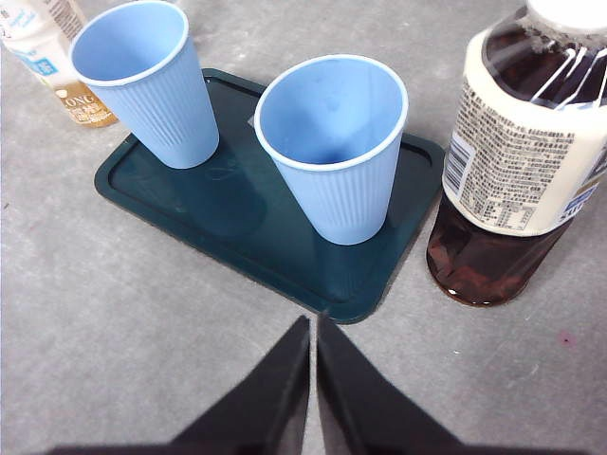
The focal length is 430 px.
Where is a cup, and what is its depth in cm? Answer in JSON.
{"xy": [134, 54], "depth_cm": 32.9}
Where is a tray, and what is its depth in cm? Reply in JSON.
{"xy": [230, 206], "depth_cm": 34.1}
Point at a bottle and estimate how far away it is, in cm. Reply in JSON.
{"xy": [525, 161], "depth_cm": 15.2}
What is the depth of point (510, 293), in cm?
26.1
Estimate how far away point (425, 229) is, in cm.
31.0
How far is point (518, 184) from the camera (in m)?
0.164
